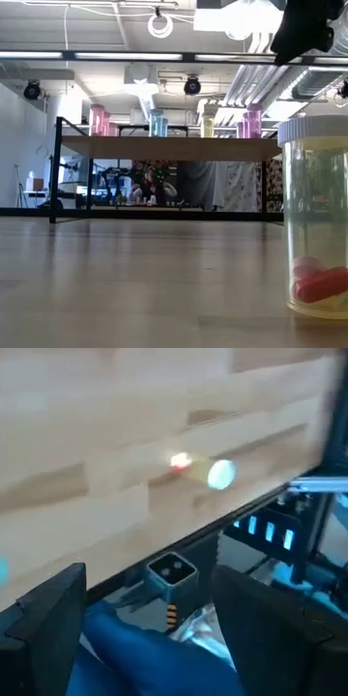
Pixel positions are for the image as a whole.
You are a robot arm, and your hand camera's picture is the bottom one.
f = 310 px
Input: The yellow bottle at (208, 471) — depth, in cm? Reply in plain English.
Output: The yellow bottle at (208, 471) appears at a camera distance of 29.3cm.
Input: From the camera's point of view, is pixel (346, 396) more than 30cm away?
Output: Yes.
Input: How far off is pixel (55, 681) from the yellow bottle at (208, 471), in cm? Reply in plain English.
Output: The yellow bottle at (208, 471) and pixel (55, 681) sit about 24.5cm from each other.
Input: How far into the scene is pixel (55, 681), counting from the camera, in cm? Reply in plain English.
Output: In camera coordinates, pixel (55, 681) has a depth of 7.0cm.
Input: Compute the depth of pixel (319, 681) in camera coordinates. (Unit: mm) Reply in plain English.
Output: The depth of pixel (319, 681) is 62mm.
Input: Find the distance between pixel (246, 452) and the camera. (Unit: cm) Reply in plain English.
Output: The camera is separated from pixel (246, 452) by 43.1cm.
